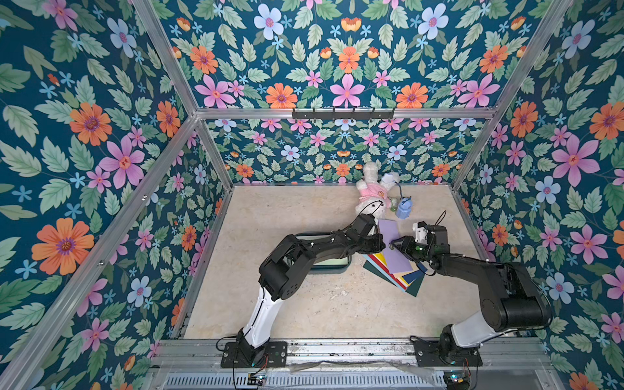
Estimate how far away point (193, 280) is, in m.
0.962
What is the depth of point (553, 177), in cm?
73.1
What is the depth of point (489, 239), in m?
1.025
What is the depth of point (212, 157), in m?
1.102
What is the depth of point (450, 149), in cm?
110.1
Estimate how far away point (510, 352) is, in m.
0.773
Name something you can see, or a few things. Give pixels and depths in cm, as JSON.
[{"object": "dark green envelope", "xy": [413, 290], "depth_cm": 88.7}, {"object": "blue faceted toy figure", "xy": [405, 204], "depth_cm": 103.0}]
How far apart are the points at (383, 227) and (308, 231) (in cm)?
33.4
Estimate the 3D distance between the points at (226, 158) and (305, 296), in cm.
74.1
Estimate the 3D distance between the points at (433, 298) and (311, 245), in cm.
54.4
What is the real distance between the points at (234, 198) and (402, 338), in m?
0.948
